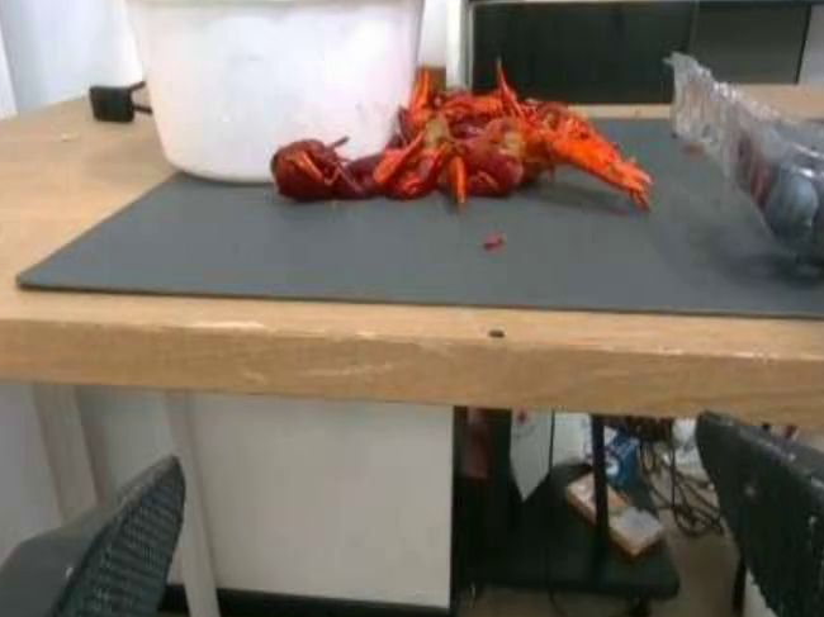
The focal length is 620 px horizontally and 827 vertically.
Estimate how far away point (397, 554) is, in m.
1.136
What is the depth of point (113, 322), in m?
0.267
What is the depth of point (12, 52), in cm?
90.2
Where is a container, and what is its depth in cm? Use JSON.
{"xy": [256, 63], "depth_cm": 38.2}
